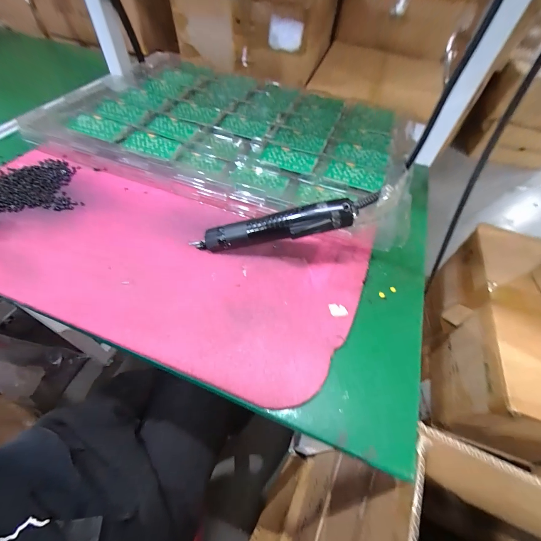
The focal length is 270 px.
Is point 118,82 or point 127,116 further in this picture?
point 118,82

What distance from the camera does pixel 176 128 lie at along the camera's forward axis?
50.1 centimetres

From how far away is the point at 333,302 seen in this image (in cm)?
34.3

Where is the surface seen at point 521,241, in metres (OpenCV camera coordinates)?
(0.726, -0.084, 0.778)

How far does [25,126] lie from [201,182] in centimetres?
37.3

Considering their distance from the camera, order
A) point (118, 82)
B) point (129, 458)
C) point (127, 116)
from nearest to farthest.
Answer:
point (129, 458) → point (127, 116) → point (118, 82)

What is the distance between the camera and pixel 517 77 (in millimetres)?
1487

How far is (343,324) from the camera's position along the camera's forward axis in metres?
0.326

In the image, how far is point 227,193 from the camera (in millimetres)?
421

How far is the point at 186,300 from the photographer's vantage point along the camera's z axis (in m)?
0.337

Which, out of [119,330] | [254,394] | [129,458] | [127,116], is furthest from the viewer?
[127,116]

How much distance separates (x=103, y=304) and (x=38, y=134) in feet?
1.333

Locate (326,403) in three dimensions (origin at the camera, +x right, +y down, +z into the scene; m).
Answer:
(0.059, 0.139, 0.281)

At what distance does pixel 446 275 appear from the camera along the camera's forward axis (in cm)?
88.8

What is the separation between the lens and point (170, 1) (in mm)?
978

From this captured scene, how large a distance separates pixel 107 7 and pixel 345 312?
33.53 inches

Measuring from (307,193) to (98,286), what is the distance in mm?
327

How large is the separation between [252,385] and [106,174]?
43.1cm

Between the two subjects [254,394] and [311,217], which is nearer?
[254,394]

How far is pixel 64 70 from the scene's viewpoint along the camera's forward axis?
0.905 m

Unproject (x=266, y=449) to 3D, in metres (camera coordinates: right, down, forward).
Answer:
(-0.014, 0.582, 0.875)

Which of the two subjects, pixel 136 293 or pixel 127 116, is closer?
pixel 136 293

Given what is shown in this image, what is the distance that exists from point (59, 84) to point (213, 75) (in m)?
0.624
